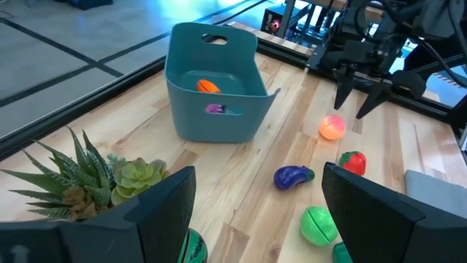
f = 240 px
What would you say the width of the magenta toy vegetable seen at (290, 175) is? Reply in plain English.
Maybe 3.1 cm.
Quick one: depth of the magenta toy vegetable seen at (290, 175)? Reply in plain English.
Approximately 37.4 cm.
